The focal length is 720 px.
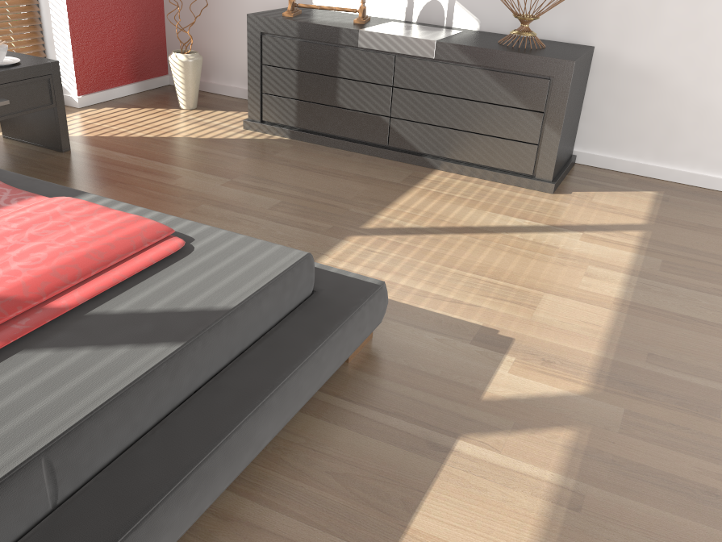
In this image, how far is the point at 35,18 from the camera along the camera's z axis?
13.1 ft

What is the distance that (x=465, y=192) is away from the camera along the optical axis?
333 centimetres

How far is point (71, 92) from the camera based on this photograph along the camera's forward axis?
4170mm

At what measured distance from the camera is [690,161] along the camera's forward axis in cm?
360

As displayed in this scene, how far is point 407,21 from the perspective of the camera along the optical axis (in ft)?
12.8

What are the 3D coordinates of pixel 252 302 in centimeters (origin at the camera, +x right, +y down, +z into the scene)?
(-26, 7, 170)

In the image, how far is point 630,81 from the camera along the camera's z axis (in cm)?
358

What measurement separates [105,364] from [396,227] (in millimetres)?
1663

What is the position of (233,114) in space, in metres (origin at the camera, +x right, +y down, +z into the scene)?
(-0.75, -0.92, 4.25)

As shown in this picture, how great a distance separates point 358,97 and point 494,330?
183 cm

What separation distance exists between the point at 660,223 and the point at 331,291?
1811 mm

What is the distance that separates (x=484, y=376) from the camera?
2.00 meters

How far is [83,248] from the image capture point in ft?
5.76

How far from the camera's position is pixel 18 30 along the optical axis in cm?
392

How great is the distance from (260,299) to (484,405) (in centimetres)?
65

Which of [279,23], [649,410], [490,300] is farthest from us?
[279,23]

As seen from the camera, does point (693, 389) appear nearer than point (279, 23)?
Yes

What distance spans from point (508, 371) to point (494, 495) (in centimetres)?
51

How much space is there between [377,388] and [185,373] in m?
0.60

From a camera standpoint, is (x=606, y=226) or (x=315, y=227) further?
(x=606, y=226)

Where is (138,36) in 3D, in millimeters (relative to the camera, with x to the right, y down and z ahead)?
(-1380, -1452, 4483)

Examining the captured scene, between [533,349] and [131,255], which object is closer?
[131,255]

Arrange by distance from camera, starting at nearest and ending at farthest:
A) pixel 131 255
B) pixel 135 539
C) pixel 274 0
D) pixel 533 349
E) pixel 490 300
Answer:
1. pixel 135 539
2. pixel 131 255
3. pixel 533 349
4. pixel 490 300
5. pixel 274 0
